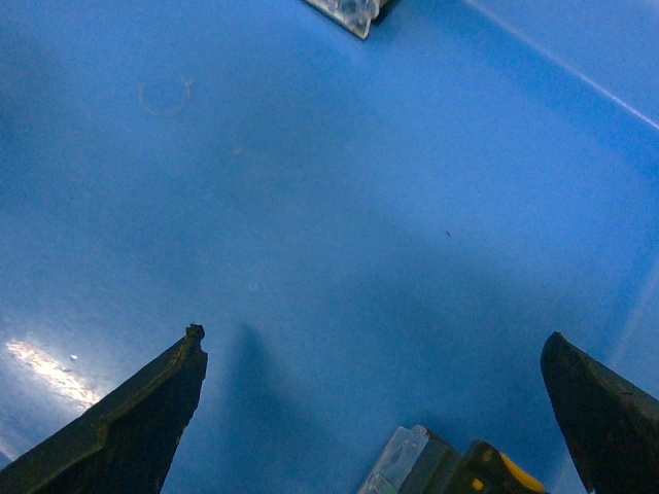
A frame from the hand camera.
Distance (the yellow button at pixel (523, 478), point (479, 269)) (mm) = 59
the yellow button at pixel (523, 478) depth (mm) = 97
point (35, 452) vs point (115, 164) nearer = point (35, 452)
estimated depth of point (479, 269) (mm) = 131
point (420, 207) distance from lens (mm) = 134
